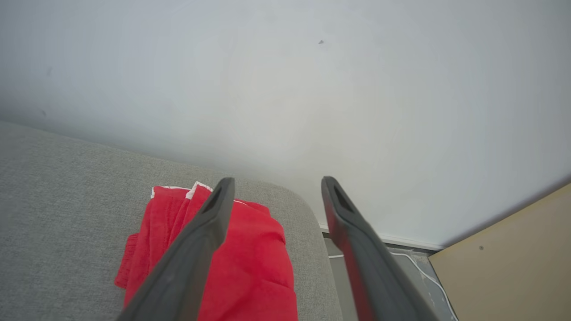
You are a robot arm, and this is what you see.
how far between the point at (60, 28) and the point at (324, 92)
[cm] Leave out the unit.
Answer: 42.9
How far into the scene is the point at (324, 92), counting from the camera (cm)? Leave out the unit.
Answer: 40.8
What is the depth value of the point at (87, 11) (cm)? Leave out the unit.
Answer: 29.3
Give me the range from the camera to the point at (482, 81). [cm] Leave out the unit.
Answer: 42.6
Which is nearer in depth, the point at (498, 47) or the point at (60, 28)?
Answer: point at (60, 28)
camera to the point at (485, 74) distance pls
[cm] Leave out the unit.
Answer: 41.6
